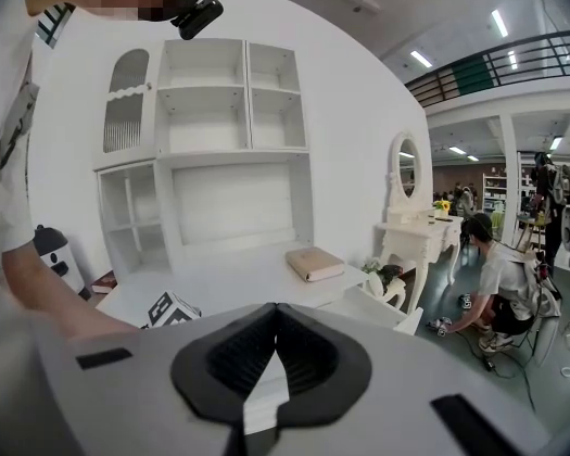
Question: Measure how far the spot at pixel (320, 242) and the spot at pixel (279, 232) are from each other. Answer in cm.
Answer: 32.6 cm.

Question: What's the camera depth reading for the spot at pixel (214, 225)? Answer in cm.
Answer: 90.7 cm.

Question: Nearer to camera: the spot at pixel (306, 293), or the spot at pixel (379, 214)?
Answer: The spot at pixel (306, 293).

Question: please estimate depth for the spot at pixel (279, 232)
Answer in cm.
Answer: 104.1 cm.

Question: In this image, is the spot at pixel (351, 138) over 240 cm away from the camera? Write 1 for yes and 0 for no.
Answer: 0

Question: Does the gap between the lens and the spot at pixel (320, 194) exceed 70 cm? Write 1 for yes and 0 for no.
Answer: 1

